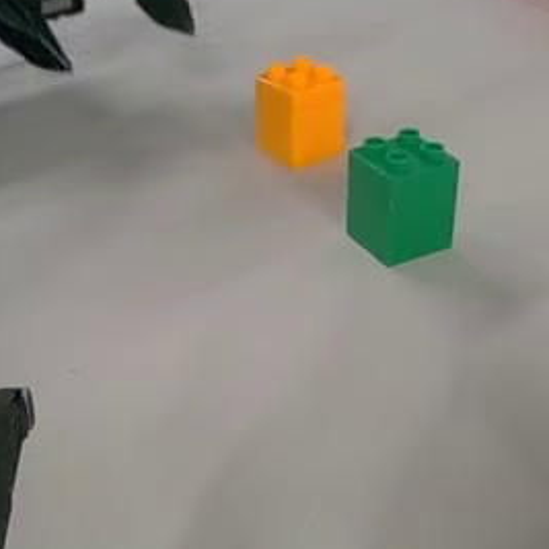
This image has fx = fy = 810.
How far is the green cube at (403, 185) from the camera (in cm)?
31.1
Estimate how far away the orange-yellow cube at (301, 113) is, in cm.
37.2
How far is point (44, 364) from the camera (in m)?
0.273
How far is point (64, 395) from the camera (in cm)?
25.9
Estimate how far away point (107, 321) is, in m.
0.292
